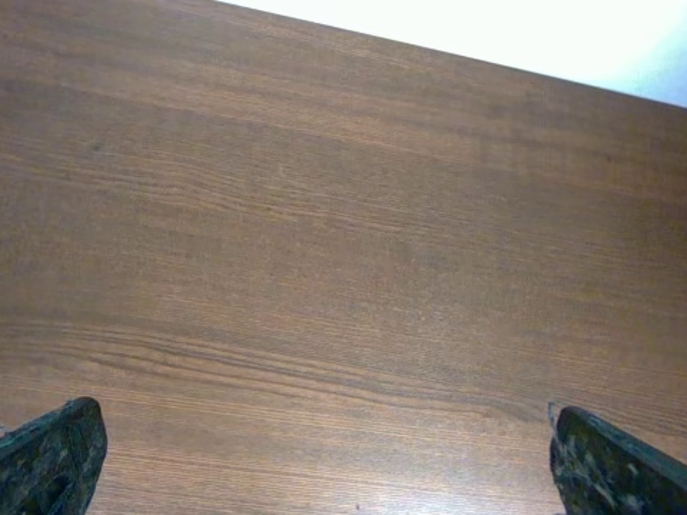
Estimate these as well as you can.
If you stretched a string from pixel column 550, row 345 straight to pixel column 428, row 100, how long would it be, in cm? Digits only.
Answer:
30.9
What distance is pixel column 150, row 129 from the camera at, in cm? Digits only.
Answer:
47.3
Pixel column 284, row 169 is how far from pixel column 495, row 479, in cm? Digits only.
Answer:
37.5
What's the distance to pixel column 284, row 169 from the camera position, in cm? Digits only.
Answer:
49.1
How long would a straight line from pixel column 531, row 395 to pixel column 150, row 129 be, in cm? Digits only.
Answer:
47.8
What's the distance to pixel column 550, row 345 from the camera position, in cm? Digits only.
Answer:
49.9
